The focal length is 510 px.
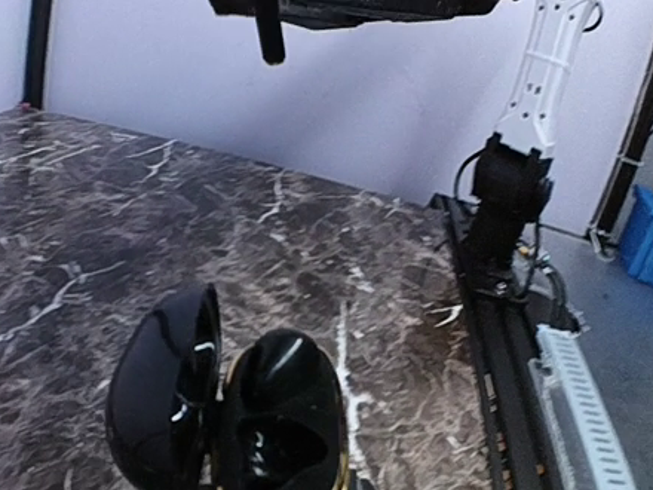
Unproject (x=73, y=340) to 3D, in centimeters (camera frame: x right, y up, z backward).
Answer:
(-17.1, -6.7, -31.4)

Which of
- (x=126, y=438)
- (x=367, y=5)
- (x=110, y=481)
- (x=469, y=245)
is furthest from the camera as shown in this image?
(x=469, y=245)

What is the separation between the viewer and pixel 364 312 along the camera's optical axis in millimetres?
445

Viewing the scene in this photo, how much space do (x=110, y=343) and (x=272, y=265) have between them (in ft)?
0.618

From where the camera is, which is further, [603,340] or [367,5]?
[603,340]

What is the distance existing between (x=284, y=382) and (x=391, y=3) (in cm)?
10.8

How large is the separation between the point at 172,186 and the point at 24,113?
1.154 feet

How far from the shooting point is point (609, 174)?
74.9 cm

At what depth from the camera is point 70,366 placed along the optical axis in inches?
11.55

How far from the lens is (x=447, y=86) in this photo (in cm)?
73.1

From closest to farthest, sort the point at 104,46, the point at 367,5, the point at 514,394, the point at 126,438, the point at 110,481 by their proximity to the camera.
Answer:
the point at 126,438 < the point at 367,5 < the point at 110,481 < the point at 514,394 < the point at 104,46

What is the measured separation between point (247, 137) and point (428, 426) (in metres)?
0.588

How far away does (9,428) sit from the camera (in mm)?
235

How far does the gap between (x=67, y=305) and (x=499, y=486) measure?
342 mm

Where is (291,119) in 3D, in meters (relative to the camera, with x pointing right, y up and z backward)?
(-0.053, 0.196, -0.779)

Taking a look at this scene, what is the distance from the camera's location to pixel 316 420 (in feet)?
0.272

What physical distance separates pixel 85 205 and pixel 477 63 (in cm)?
57.6

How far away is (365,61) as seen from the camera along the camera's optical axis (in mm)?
730

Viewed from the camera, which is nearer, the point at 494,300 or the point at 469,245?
the point at 494,300

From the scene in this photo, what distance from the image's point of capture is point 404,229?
639 mm

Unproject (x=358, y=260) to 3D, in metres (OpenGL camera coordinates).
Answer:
(0.033, -0.016, -0.529)

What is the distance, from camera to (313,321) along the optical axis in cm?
41.4
